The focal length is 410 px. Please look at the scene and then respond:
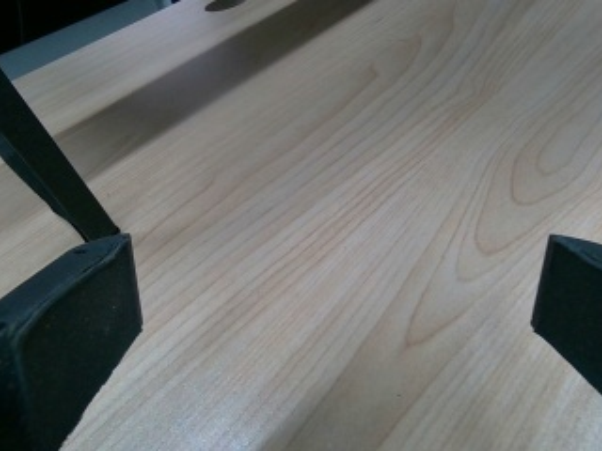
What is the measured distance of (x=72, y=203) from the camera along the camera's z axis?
0.195m

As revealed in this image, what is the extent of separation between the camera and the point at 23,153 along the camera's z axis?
0.565ft

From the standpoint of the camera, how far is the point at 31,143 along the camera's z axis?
17.2cm

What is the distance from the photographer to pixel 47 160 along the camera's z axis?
17.9cm
